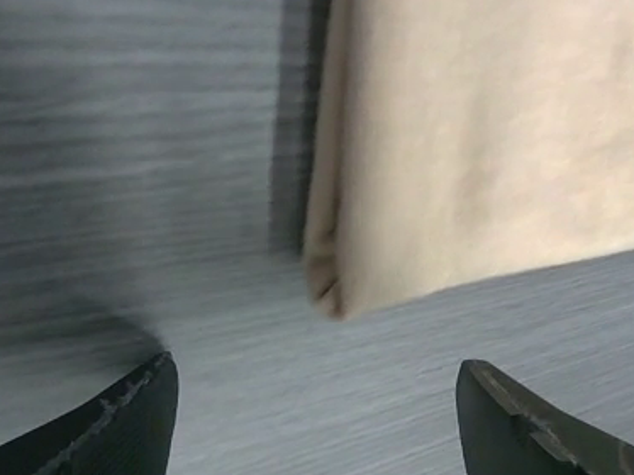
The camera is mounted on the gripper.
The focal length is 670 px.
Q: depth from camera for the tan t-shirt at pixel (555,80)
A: About 159 mm
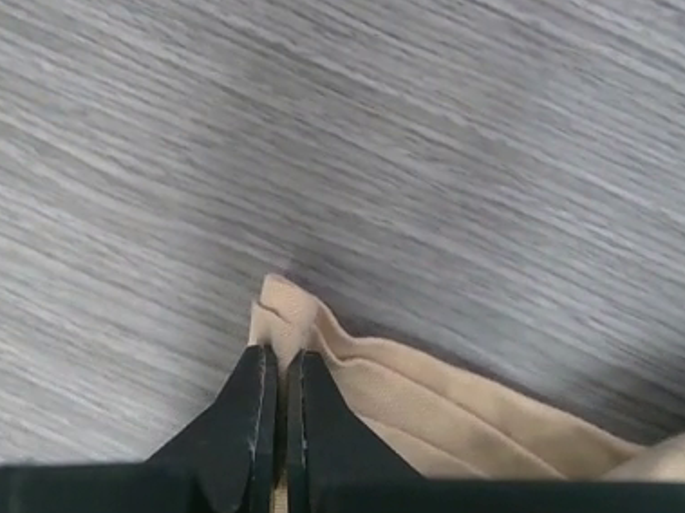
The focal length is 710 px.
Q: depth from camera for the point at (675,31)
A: About 146 mm
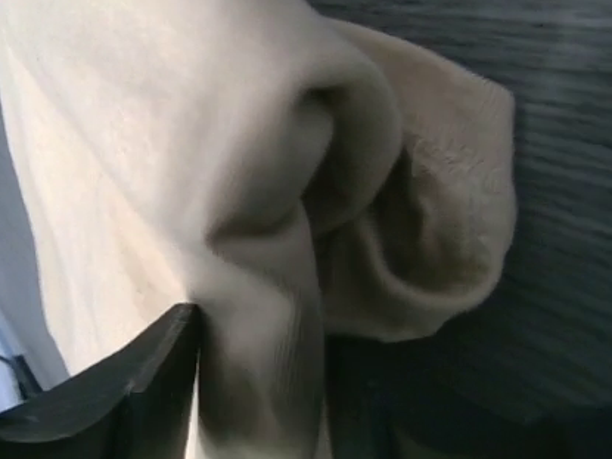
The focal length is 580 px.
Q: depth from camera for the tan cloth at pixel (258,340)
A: About 110 mm
